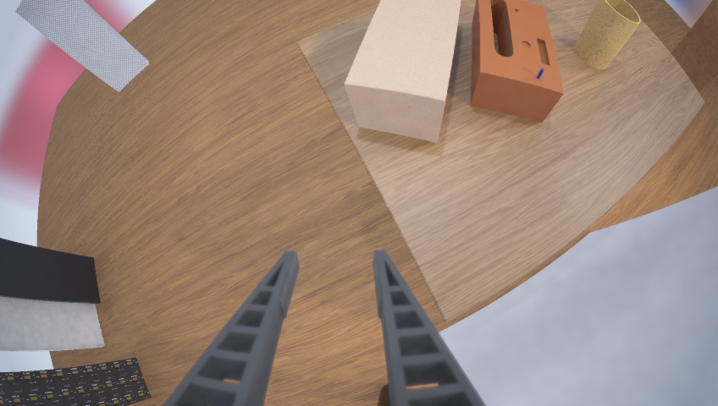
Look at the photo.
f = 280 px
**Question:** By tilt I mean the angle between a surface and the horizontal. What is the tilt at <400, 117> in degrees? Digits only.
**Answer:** 90

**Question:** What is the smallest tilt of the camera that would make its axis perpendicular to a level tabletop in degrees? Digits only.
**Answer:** 17

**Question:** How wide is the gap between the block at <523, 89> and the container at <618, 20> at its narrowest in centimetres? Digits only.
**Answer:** 10.0

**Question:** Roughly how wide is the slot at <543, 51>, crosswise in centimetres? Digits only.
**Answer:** 1.4

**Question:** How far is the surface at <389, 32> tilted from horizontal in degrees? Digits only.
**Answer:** 0

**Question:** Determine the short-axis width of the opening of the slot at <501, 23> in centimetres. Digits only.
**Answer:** 2.7

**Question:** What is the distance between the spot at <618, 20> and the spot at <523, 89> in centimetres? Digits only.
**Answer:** 25.4

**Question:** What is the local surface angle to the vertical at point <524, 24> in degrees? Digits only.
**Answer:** 90

